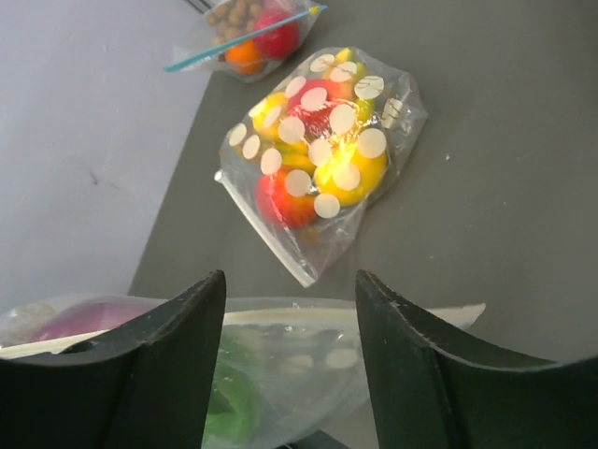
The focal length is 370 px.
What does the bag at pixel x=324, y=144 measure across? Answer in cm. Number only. 24
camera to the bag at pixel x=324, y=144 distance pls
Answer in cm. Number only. 39
